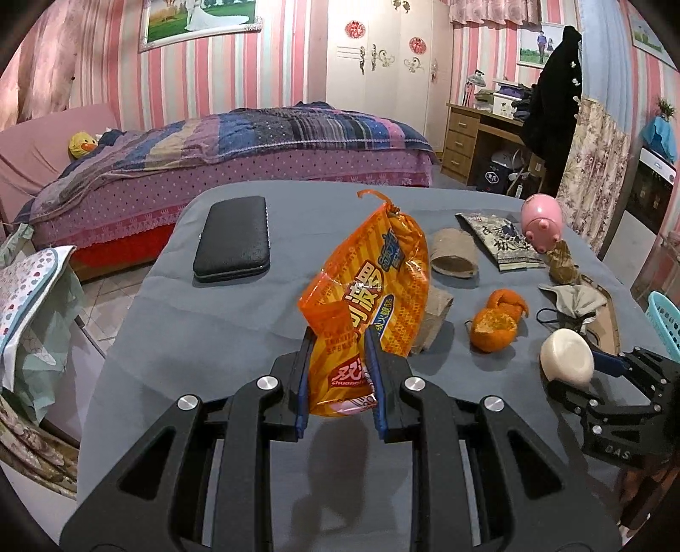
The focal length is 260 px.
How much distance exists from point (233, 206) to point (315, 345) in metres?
0.28

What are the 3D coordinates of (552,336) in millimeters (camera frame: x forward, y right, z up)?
(167, 185, -57)

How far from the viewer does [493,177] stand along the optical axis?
6.255ft

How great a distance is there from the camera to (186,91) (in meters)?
1.91

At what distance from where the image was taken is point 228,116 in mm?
1528

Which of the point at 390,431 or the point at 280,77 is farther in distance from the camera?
the point at 280,77

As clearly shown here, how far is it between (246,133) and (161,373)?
3.338ft

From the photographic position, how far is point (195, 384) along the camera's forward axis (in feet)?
0.49

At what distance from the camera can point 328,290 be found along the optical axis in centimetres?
10.4

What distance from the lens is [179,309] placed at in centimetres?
20.2

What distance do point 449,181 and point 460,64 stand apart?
5.423 feet

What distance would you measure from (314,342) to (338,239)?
204 mm

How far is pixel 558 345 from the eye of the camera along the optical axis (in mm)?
158

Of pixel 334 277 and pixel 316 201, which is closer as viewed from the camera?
pixel 334 277

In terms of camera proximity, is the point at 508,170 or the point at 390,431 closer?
the point at 390,431

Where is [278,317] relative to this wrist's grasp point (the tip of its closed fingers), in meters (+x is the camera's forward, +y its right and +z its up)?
(0.073, -0.049, -0.003)

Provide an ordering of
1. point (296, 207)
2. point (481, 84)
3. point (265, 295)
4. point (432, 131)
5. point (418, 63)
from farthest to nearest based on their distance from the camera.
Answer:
1. point (432, 131)
2. point (418, 63)
3. point (481, 84)
4. point (296, 207)
5. point (265, 295)

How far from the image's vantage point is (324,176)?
1071 millimetres

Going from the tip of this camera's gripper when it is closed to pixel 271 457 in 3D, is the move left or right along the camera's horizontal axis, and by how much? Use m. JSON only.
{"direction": "left", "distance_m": 0.039}

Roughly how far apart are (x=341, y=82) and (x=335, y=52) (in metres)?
0.33

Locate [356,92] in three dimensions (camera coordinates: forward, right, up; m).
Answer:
(2.116, 0.158, 1.717)

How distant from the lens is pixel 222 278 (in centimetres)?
23.3

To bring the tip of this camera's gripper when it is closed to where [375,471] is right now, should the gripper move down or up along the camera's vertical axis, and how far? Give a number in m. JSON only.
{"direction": "down", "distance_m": 0.079}

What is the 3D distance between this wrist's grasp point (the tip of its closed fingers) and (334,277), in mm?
39

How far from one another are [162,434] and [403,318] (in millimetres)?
108

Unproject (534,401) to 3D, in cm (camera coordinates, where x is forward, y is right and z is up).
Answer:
(14.0, 14.8, -10.0)

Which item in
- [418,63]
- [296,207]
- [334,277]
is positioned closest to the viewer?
[334,277]
